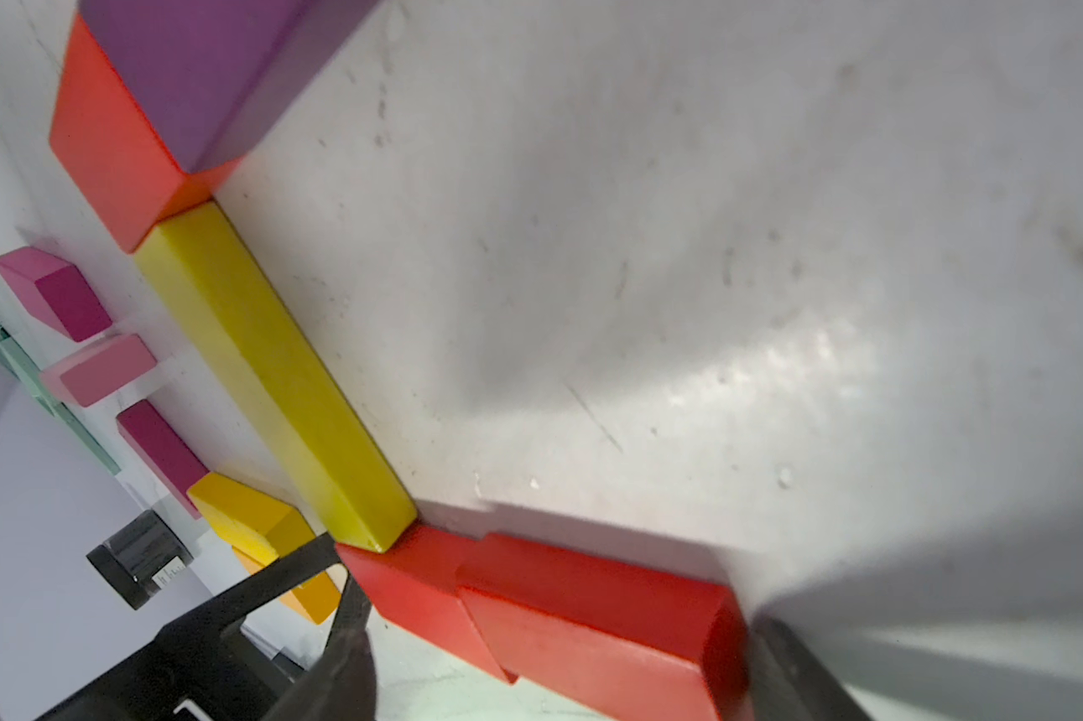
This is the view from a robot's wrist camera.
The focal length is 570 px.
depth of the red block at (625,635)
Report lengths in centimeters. About 9.5 centimeters.
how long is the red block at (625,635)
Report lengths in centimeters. About 6.1 centimeters.
